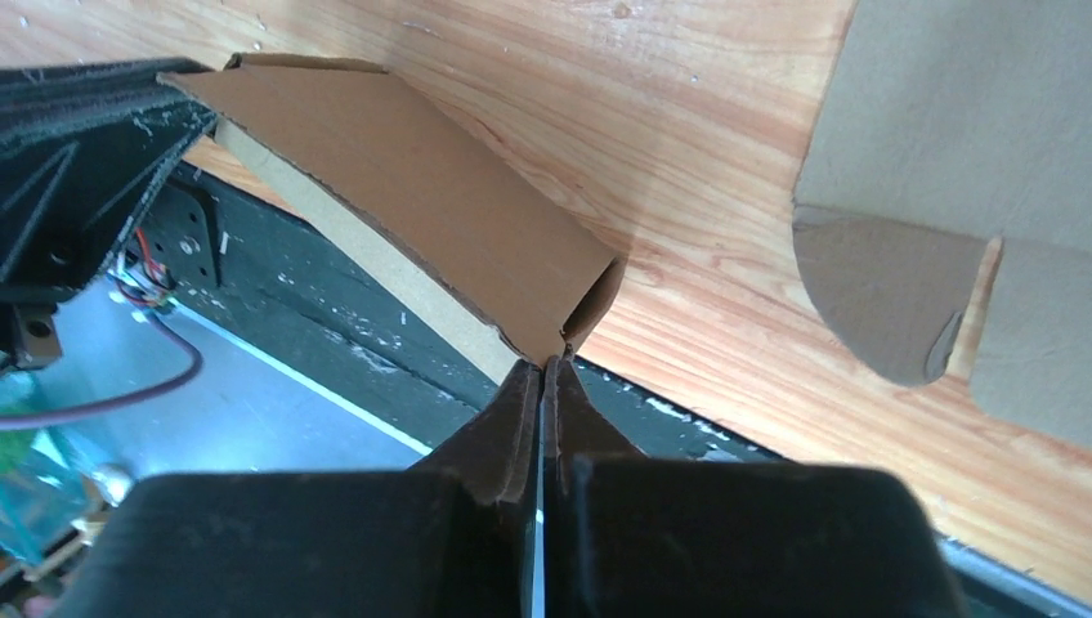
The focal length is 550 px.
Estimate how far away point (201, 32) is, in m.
0.269
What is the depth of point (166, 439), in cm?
54.6
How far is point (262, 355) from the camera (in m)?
0.384
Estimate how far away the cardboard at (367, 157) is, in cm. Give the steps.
True size ~ 13.4 cm
Endpoints: (247, 56), (582, 340)
Size in pixels = sqrt((582 - 247)**2 + (340 - 56)**2) = 439 px
Depth = focal length * true size / size in pixels = 550 * 13.4 / 439 = 16.8 cm
